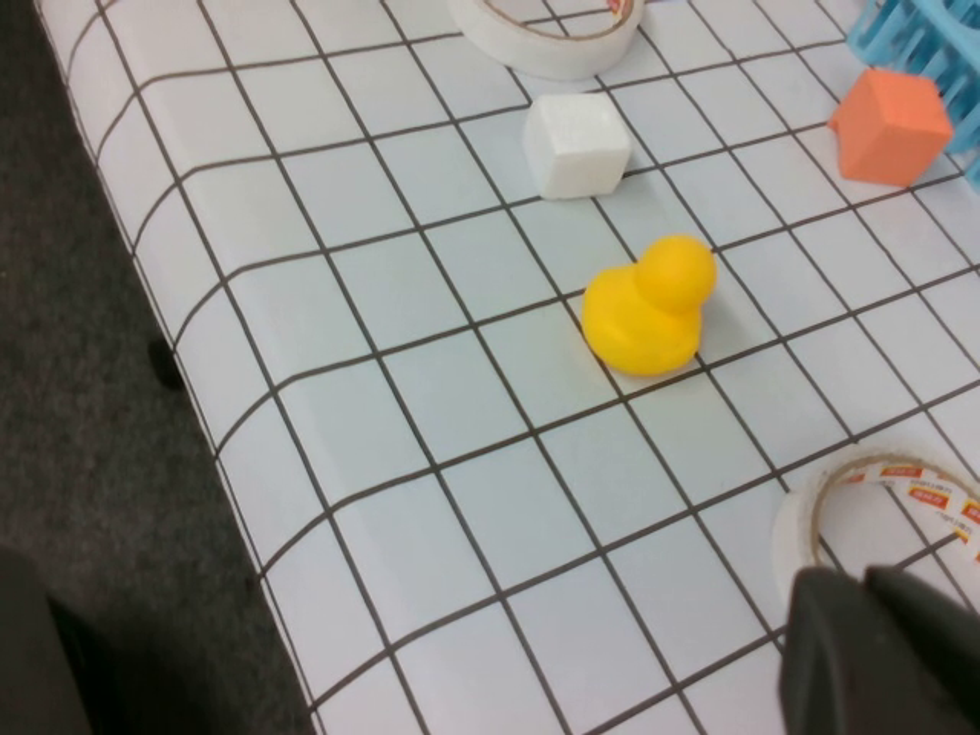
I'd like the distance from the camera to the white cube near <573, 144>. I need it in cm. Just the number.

39.2

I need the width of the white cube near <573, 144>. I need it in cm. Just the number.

4.8

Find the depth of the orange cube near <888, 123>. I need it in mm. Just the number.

435

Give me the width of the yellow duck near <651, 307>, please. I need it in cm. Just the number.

4.6

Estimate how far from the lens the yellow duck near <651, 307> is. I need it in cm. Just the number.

35.4

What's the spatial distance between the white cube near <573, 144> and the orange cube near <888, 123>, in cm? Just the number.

15.8

